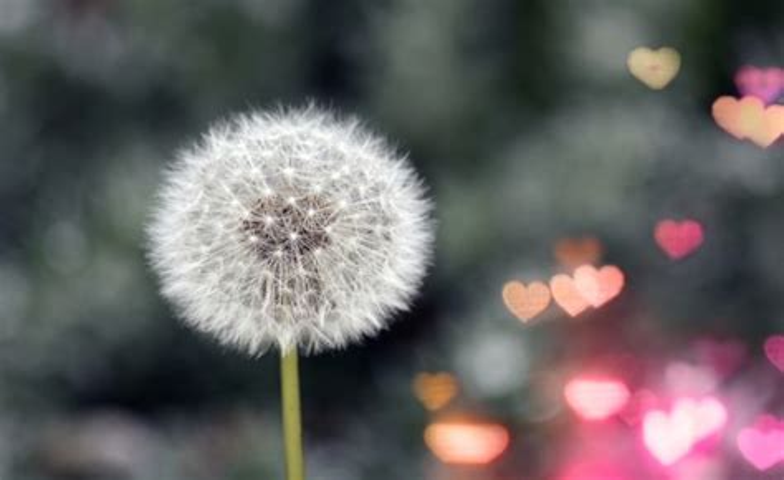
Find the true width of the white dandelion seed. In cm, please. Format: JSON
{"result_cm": 5.0}
